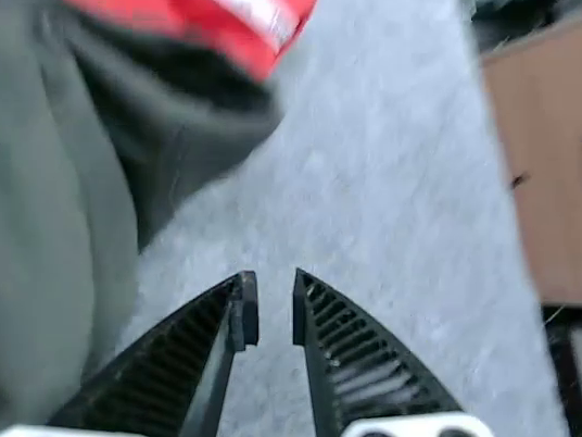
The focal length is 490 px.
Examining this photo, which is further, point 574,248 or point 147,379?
point 574,248

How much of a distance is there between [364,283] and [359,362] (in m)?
0.15

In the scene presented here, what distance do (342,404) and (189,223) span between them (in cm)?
12.4

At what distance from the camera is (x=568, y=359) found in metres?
1.39

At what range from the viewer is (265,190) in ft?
0.71

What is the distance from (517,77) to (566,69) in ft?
0.29

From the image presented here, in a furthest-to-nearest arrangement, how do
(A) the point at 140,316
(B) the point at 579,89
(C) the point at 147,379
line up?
(B) the point at 579,89 > (A) the point at 140,316 > (C) the point at 147,379

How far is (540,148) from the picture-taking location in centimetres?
96.8

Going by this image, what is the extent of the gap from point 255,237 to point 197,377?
0.12 meters

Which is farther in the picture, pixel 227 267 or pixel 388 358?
pixel 227 267

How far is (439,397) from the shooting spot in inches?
3.39

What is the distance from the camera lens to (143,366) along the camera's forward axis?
93 mm

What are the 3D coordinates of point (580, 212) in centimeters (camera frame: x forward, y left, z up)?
(93.7, -53.6, 1.1)

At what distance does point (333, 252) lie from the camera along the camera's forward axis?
23.1 centimetres

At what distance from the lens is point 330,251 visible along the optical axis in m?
0.23

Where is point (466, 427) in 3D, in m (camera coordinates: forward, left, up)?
(0.077, -0.027, -0.032)

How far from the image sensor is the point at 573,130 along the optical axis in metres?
0.92
